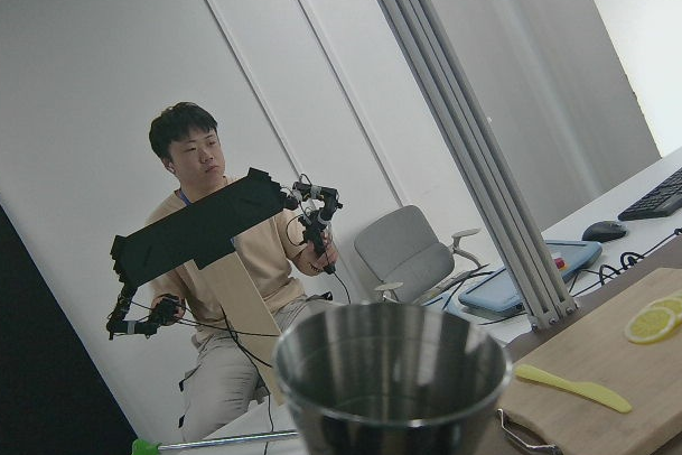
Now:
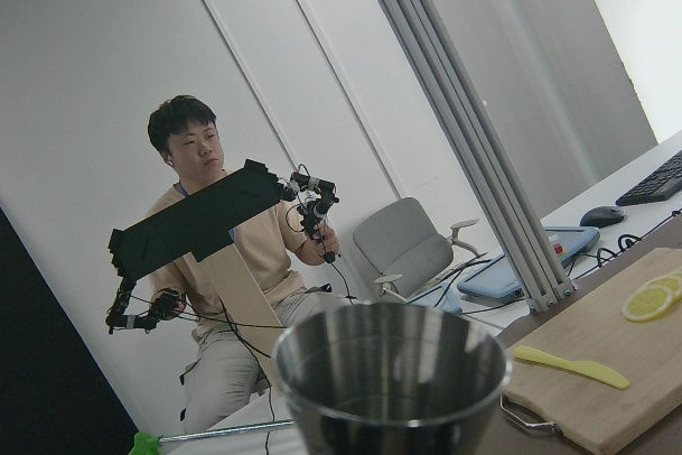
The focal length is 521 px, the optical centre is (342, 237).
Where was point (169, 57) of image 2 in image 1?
[174, 62]
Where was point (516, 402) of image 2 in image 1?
[517, 422]
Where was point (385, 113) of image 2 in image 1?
[388, 121]
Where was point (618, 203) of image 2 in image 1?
[621, 218]
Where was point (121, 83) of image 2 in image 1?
[125, 87]
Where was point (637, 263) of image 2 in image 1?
[640, 283]
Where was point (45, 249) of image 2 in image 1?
[46, 251]
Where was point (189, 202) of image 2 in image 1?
[191, 210]
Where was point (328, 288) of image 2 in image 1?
[329, 296]
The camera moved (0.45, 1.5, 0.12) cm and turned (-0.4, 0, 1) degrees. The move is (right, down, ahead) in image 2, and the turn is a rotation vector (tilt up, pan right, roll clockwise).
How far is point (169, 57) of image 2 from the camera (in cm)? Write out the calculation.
Same point in image 1: (174, 62)
Lens distortion: small
Corrected for the turn = (174, 62) rotated by (0.4, 0, -1) degrees = (171, 61)
Parallax in y = 61 − 57 = 4 px, too small to triangulate
Depth ≈ 243.5 cm
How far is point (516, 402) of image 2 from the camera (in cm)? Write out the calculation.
Same point in image 1: (517, 422)
Lens distortion: small
Corrected for the turn = (517, 422) rotated by (0.4, 0, -1) degrees = (520, 415)
Parallax in y = 415 − 402 = 13 px
Pixels from centre = 415 − 237 = 178 px
Depth = (focal length × move down − pixels from centre × move ahead) ÷ parallax = (521 × 1.5 − 178 × 0.12) ÷ 13 = (781.5 − 21.36) ÷ 13 = 760.14 ÷ 13 = 58.5 cm
